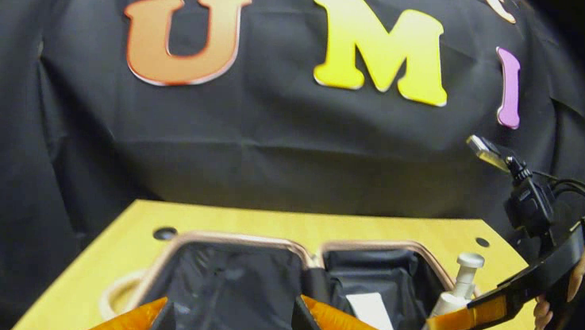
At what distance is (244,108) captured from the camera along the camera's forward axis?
54.5 centimetres

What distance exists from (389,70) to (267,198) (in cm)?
45.9

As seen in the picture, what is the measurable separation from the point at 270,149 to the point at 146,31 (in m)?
0.46

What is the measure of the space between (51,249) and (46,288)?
152 millimetres

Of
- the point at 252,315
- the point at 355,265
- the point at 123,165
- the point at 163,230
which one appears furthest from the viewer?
the point at 123,165

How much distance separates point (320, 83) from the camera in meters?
0.54

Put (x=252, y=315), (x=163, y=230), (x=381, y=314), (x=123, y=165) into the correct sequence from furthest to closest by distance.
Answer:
(x=123, y=165), (x=163, y=230), (x=381, y=314), (x=252, y=315)

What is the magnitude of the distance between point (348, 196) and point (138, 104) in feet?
1.88

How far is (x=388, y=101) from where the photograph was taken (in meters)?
0.55

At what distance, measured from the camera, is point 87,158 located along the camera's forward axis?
520 mm

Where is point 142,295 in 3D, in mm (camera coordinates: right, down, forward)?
(-175, 176, 227)

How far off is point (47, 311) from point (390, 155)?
756 millimetres

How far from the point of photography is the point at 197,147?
1.824 feet

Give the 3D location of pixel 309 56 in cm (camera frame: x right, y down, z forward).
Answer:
(5.0, -27.4, 52.4)

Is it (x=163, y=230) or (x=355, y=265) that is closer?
(x=355, y=265)

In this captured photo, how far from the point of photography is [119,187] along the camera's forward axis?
22.36 inches

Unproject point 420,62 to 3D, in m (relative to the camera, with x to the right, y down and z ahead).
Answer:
(0.326, -0.291, 0.525)

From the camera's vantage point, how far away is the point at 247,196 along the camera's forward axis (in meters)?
0.60

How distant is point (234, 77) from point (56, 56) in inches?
19.67

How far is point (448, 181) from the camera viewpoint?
2.040 ft

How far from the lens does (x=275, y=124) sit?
556 mm

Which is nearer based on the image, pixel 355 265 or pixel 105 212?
pixel 355 265

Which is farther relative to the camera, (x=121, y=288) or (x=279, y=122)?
(x=279, y=122)
